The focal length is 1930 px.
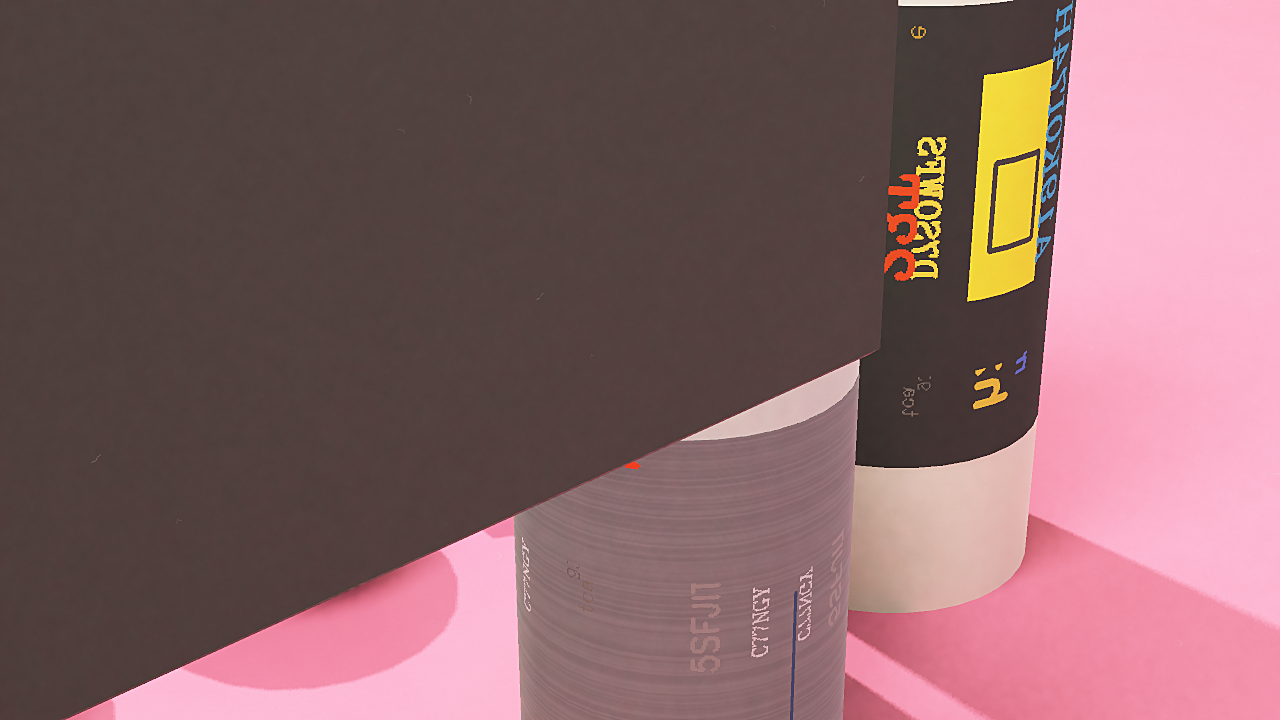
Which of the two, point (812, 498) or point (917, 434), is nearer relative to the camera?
point (812, 498)

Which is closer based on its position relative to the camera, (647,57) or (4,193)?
(4,193)

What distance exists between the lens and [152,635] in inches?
7.93

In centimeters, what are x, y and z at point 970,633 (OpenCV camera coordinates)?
(7.9, 6.5, 46.2)

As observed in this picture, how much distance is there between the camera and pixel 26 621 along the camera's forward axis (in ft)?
0.623

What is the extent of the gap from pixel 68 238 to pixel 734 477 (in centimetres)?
14.8

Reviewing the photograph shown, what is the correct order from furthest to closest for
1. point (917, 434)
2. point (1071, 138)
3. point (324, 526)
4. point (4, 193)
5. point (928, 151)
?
point (1071, 138) → point (917, 434) → point (928, 151) → point (324, 526) → point (4, 193)

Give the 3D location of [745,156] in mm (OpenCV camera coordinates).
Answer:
(13, -26, 243)

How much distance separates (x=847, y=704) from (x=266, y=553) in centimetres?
25.0

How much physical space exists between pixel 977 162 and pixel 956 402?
0.192 ft

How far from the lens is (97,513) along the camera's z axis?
192mm

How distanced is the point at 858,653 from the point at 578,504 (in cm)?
15.8

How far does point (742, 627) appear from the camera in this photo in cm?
32.0

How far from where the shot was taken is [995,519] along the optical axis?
46.9 cm

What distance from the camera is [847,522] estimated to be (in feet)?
1.090

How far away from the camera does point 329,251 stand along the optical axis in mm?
202

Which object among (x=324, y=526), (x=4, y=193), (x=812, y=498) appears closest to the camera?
(x=4, y=193)

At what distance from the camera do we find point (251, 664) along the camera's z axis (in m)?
0.451

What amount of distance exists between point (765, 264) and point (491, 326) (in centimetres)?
4.7

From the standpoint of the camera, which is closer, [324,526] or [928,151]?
[324,526]

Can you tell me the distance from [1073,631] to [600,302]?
26.3 cm

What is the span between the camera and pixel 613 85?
22.3 cm

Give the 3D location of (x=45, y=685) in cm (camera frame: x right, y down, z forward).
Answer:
(-6.0, 3.3, 19.4)
